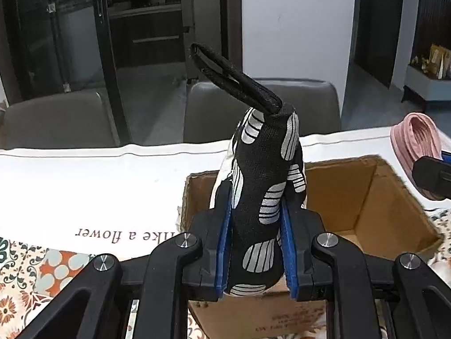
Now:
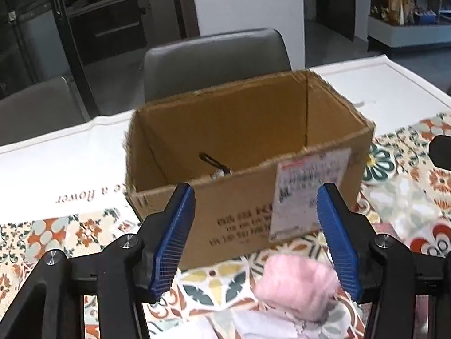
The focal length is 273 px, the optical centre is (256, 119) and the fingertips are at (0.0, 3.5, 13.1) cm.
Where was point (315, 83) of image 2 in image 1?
[385, 172]
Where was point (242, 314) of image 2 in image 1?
out of view
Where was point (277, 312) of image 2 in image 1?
out of view
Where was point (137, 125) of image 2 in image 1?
[189, 194]
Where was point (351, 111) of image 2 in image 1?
[423, 215]
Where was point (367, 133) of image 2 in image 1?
[436, 245]
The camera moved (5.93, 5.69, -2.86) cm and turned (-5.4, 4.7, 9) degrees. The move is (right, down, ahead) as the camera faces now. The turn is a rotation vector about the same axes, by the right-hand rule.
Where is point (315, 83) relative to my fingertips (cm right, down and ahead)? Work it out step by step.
In image 1: (385, 172)
Lens distortion: too large to triangulate
Depth ≈ 33.6 cm
Right of the camera ≈ 7.5 cm
Down from the camera ≈ -4.6 cm
From the fingertips = (right, down, depth) − fingertips = (7.5, -4.6, 33.6) − (0.0, 3.5, 13.1) = (7.5, -8.1, 20.5) cm
Is that point where the fingertips would close? no
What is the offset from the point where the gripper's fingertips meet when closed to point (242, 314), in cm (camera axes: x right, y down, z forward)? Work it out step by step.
In image 1: out of view, so can't triangulate
Depth ≈ 22.8 cm
Right of the camera ≈ -1.4 cm
Down from the camera ≈ 19.9 cm
From the fingertips = (right, down, depth) − fingertips = (-1.4, 19.9, 22.8) − (0.0, 3.5, 13.1) = (-1.4, 16.4, 9.7) cm
Is that point where the fingertips would close? no
